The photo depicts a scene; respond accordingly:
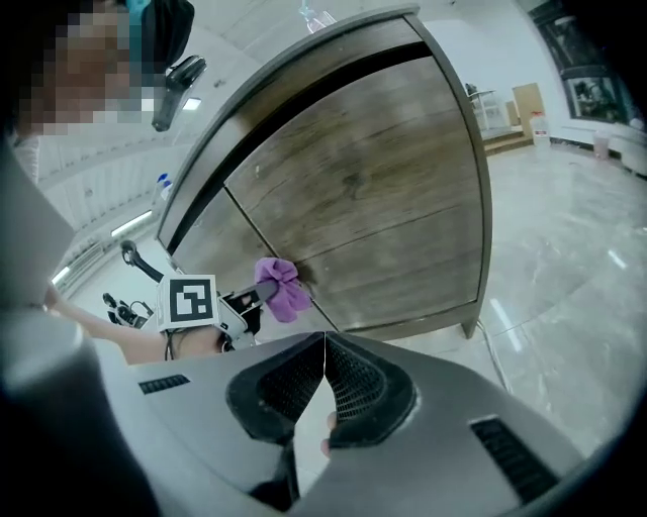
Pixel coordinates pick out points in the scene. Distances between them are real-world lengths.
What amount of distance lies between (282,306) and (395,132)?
0.323 metres

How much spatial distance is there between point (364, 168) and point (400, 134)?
6.4 cm

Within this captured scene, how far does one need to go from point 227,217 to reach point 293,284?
184 mm

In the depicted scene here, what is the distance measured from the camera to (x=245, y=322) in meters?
0.183

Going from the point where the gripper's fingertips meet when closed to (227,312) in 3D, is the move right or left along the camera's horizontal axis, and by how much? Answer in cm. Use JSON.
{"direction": "left", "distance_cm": 11.9}

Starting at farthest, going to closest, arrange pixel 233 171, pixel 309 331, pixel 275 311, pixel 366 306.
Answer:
1. pixel 309 331
2. pixel 366 306
3. pixel 275 311
4. pixel 233 171

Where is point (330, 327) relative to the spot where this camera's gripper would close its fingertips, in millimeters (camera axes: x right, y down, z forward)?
(20, 145, 300)

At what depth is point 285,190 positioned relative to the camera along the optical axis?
8.61 inches

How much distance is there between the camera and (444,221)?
197 millimetres

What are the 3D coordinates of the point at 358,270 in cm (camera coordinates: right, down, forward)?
(6.1, 2.4, 27.8)

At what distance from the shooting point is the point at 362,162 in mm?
178

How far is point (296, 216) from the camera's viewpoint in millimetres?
241

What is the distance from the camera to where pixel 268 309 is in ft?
1.352

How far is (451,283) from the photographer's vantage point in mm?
254

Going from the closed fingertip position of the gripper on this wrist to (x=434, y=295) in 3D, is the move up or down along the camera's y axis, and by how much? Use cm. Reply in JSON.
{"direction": "down", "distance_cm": 2.7}

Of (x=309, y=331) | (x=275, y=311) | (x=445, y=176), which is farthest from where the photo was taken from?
(x=309, y=331)

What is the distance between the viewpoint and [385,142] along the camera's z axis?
0.521 feet

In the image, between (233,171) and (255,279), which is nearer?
(233,171)

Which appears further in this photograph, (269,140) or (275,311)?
(275,311)

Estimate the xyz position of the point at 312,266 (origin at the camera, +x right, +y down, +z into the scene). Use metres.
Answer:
(-0.024, 0.017, 0.293)

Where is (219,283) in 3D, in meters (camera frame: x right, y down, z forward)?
(-0.305, 0.075, 0.389)

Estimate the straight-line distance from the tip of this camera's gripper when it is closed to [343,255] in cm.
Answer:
17.4

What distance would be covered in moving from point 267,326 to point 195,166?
0.488 meters

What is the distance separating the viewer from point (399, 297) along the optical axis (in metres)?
0.298

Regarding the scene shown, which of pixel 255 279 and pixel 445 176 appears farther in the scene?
pixel 255 279

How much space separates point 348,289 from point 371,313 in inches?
3.81

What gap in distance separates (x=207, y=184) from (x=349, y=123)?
0.264m
